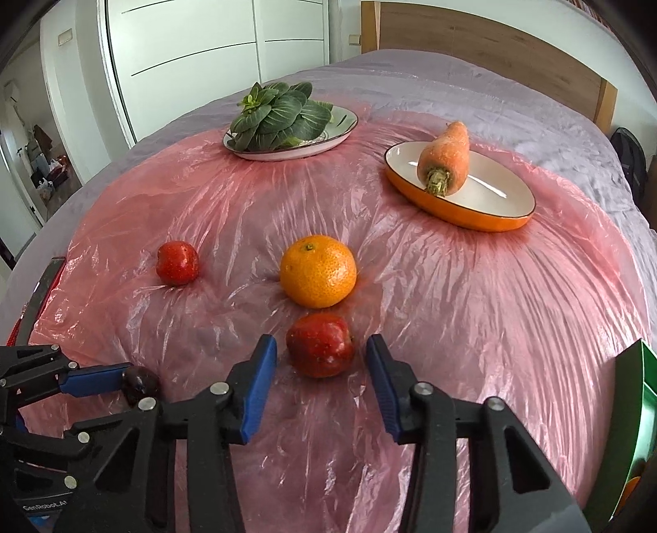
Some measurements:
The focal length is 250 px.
**For someone facing the camera, would it be right to tell them the orange located at x=318, y=267 is on their right compared to the smaller red fruit located at x=176, y=256?**
no

**Slicing the image top to bottom at a point between the red apple-like fruit located at x=320, y=347 and the smaller red fruit located at x=176, y=256, would the red apple-like fruit located at x=320, y=347 be in the left or right half?**
right

